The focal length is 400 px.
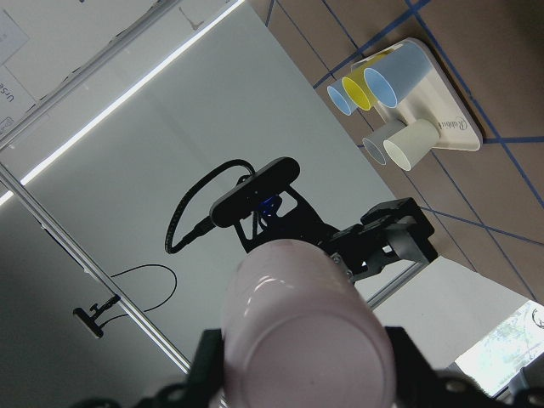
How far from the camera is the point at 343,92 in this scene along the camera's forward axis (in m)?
0.805

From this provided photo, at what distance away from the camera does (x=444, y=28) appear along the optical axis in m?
0.532

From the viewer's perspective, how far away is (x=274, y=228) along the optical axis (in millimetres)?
326

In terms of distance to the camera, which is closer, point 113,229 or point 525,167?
point 525,167

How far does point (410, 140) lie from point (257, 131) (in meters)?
1.743

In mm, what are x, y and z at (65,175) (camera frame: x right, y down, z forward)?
(-1221, -167, 2310)

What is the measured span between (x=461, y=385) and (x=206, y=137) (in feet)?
7.763

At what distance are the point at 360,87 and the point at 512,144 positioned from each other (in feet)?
0.835

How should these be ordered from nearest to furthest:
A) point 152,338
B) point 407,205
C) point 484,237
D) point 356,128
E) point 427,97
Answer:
point 407,205, point 427,97, point 484,237, point 356,128, point 152,338

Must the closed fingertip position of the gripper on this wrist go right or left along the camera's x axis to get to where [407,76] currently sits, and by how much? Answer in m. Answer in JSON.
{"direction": "right", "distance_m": 0.188}

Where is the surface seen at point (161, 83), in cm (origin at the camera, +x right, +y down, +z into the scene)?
(-65.3, -70.3, 231.0)

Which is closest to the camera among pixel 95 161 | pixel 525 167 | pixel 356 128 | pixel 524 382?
pixel 524 382

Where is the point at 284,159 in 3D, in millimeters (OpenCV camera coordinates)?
(9, -38, 334)

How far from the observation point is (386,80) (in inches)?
22.98

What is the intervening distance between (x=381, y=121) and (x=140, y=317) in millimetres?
953

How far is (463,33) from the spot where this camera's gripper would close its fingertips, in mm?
501

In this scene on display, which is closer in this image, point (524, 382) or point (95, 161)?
point (524, 382)

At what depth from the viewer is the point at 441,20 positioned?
52.6cm

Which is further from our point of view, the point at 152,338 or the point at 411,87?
the point at 152,338

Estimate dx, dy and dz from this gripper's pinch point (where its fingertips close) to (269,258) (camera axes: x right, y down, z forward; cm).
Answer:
(-1.3, -3.3, 1.6)

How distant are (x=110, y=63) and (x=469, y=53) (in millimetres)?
1062

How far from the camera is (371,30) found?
0.700 metres

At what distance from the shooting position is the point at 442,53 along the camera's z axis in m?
0.573

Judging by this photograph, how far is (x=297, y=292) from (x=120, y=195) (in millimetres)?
2418

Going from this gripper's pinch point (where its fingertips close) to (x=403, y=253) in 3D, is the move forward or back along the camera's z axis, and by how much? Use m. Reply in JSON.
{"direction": "forward", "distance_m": 0.103}

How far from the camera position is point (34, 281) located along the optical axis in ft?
7.405

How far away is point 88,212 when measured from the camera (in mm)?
2355
